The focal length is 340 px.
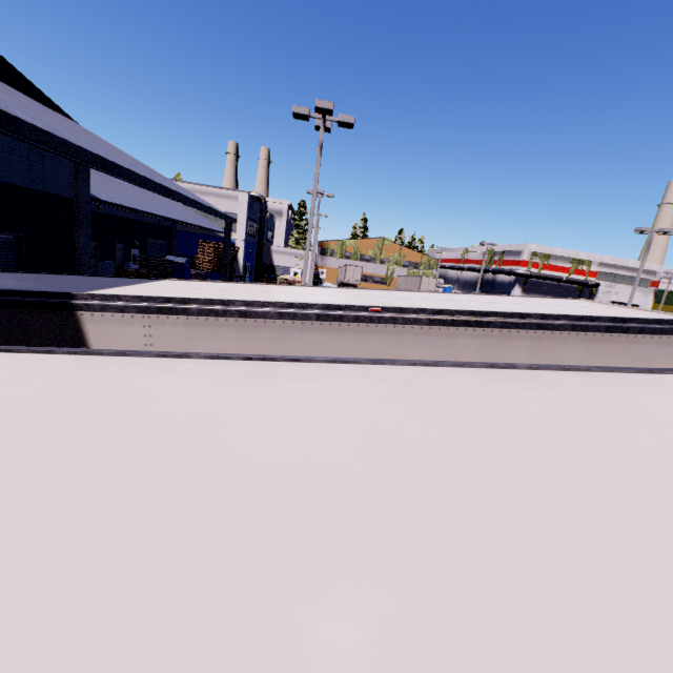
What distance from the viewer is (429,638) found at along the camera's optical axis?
0.57 m

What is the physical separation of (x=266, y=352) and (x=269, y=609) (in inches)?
153

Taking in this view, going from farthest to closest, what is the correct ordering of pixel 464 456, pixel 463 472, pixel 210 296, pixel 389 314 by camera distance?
pixel 210 296, pixel 389 314, pixel 464 456, pixel 463 472

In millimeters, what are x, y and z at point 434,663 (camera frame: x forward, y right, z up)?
(534, 156, -518)

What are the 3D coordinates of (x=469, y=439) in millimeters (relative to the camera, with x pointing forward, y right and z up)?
(1226, 484, -373)

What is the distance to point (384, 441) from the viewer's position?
1181mm

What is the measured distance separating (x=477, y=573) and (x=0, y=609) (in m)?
0.88

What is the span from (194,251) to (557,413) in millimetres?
41020

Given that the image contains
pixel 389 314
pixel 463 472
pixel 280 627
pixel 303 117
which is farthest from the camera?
pixel 303 117

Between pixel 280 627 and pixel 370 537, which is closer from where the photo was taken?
pixel 280 627

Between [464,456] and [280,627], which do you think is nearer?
[280,627]

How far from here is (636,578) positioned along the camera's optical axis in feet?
2.30

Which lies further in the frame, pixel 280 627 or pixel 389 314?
pixel 389 314

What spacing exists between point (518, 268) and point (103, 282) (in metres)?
56.9

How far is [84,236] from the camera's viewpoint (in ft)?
45.1

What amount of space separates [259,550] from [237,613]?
0.13 meters

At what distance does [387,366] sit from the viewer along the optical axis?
201 cm

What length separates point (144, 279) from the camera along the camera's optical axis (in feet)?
21.7

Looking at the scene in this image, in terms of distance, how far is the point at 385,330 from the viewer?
442 cm

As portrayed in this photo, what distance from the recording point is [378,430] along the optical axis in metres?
1.25

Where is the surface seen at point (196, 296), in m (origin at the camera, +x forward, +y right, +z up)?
(4.57, -1.91, 0.55)

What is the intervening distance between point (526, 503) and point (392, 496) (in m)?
0.36

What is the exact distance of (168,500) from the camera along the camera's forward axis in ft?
2.79
